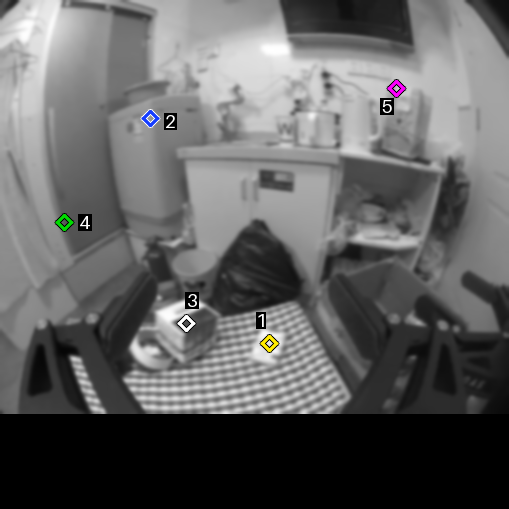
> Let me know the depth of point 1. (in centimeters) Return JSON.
{"estimate_cm": 32.1}
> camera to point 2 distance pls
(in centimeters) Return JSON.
{"estimate_cm": 84.2}
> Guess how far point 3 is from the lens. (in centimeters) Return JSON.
{"estimate_cm": 28.6}
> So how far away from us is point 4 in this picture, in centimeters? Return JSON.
{"estimate_cm": 81.9}
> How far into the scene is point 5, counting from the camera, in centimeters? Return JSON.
{"estimate_cm": 63.3}
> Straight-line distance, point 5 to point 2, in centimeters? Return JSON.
{"estimate_cm": 113.6}
